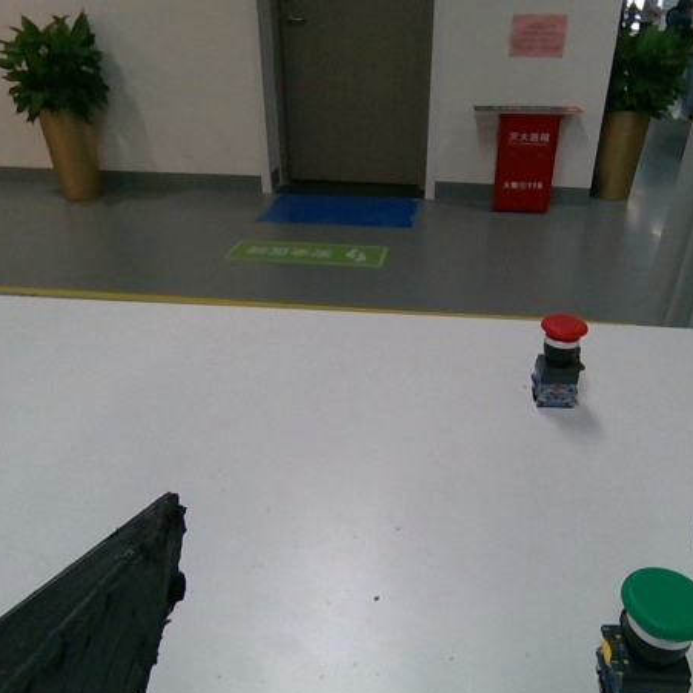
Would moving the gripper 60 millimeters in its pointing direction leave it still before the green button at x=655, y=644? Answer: yes
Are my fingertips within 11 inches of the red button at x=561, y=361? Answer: no
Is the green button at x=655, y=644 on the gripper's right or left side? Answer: right
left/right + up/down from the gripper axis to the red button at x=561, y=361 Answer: right: 140 millimeters; down: 171 millimeters
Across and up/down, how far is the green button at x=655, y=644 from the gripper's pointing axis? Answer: right: 107 millimeters; down: 155 millimeters
